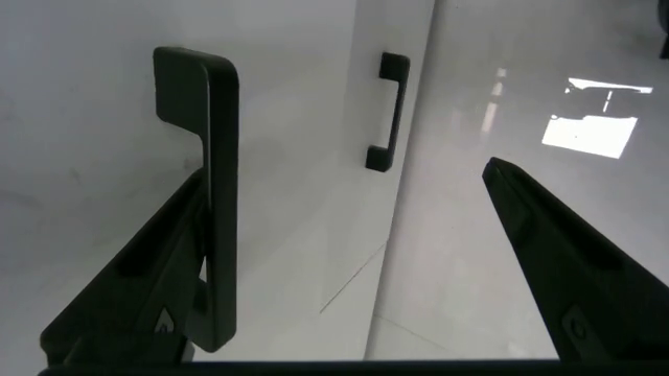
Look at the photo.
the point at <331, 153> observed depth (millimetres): 255
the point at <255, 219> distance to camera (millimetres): 197
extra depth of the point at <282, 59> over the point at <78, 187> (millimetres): 69
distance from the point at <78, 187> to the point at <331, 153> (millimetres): 169
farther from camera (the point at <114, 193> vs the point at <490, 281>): point at <490, 281>
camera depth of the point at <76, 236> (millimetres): 113
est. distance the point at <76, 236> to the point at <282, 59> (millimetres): 122
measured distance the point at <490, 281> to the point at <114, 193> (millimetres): 507
